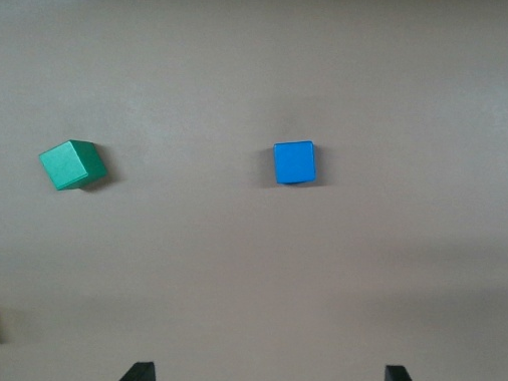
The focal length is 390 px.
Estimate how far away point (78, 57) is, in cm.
51.1
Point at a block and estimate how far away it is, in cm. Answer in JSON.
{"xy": [72, 164], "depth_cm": 48.2}
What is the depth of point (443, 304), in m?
0.56
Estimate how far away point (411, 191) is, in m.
0.54
